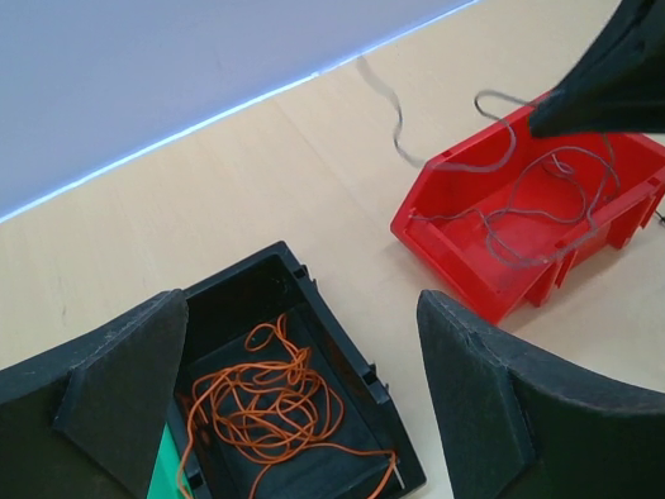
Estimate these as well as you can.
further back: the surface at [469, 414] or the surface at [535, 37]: the surface at [535, 37]
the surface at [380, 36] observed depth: 0.607 metres
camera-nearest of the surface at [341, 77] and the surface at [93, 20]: the surface at [93, 20]
